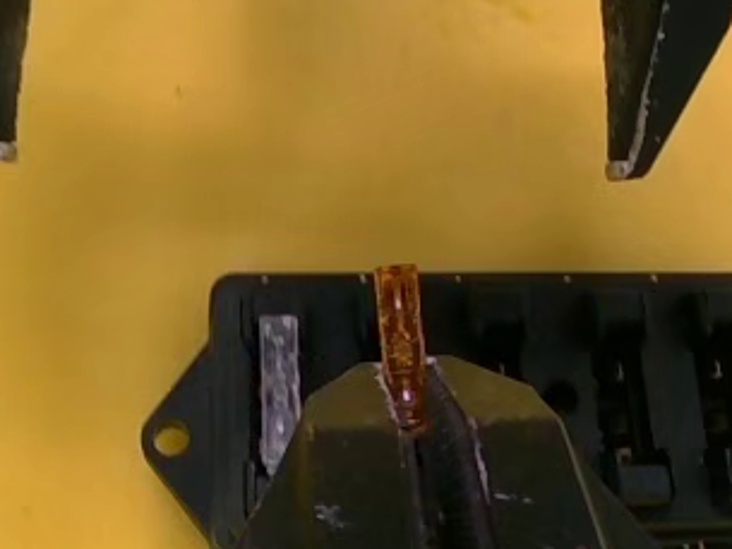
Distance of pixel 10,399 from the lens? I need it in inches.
5.4in
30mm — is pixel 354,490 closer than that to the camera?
no
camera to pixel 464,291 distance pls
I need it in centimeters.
13.6cm
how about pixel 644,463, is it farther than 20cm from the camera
no
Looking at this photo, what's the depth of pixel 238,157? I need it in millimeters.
160mm
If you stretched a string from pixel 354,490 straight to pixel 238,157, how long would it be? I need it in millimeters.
99mm
